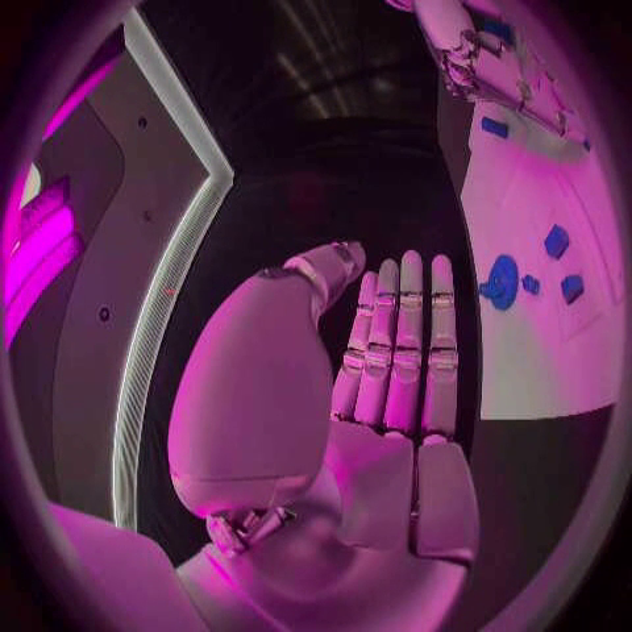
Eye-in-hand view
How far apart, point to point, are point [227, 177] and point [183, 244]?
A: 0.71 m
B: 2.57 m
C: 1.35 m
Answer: A: 0.71 m
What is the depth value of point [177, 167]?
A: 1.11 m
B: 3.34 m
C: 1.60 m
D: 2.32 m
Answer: A: 1.11 m
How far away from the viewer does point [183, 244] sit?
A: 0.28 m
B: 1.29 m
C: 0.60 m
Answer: B: 1.29 m
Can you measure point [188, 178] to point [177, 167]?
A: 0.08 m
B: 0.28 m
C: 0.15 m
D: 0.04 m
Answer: C: 0.15 m
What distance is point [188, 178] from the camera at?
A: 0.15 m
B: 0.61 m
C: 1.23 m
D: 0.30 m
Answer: C: 1.23 m
